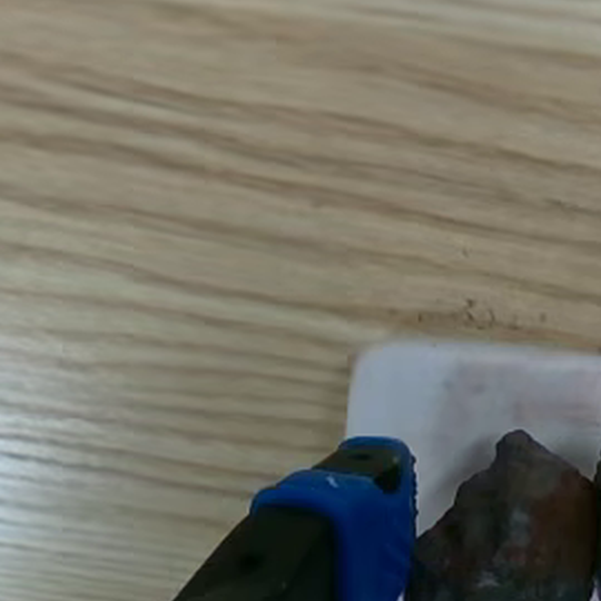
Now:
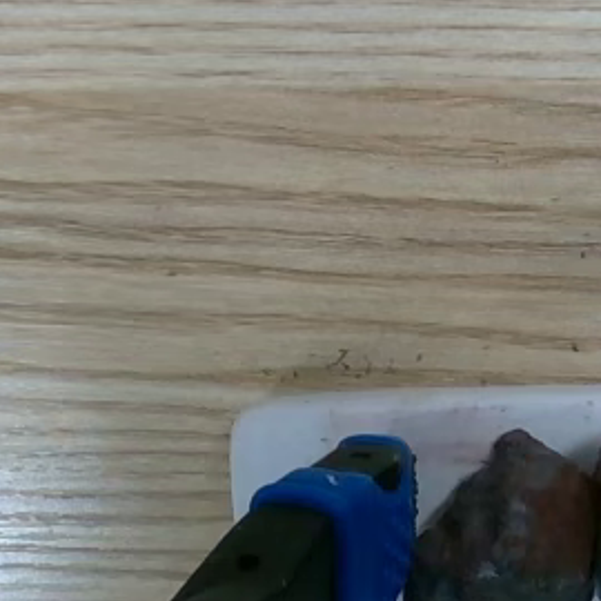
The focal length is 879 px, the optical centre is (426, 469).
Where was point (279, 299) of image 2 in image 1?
[417, 242]
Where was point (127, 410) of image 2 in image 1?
[250, 332]
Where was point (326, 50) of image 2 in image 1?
[505, 5]
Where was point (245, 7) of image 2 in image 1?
out of view
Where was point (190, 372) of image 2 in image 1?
[317, 303]
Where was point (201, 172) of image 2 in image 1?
[363, 108]
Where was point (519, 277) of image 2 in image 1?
out of view
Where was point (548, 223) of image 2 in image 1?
out of view
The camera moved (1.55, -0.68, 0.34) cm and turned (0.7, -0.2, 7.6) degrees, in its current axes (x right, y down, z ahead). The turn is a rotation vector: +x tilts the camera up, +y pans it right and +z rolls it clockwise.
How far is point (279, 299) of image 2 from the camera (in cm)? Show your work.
In image 1: (417, 242)
Lens distortion: small
With the camera's turn undone = (417, 242) rotated by (-0.7, 0.2, -7.6) degrees = (391, 256)
Parallax in x = 391 - 279 = 112 px
Pixels from centre = 391 - 426 = -35 px
Depth = (focal length × move right - pixels from centre × move ahead) / parallax = (879 × 1.55 - (-35) × 0.34) / 112 = (1362.45 - (-11.9)) / 112 = 1374.35 / 112 = 12.3 cm
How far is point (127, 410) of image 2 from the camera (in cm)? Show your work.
In image 1: (250, 332)
Lens distortion: small
With the camera's turn undone = (250, 332) rotated by (-0.7, 0.2, -7.6) degrees = (238, 367)
Parallax in x = 238 - 127 = 111 px
Pixels from centre = 238 - 426 = -188 px
Depth = (focal length × move right - pixels from centre × move ahead) / parallax = (879 × 1.55 - (-188) × 0.34) / 111 = (1362.45 - (-63.92)) / 111 = 1426.37 / 111 = 12.9 cm
